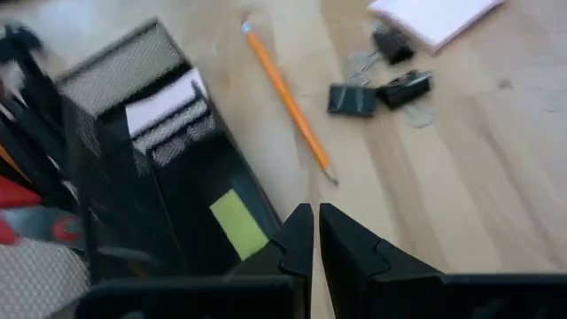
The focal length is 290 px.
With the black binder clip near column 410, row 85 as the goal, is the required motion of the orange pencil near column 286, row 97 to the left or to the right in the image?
Right
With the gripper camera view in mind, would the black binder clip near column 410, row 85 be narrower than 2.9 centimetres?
Yes
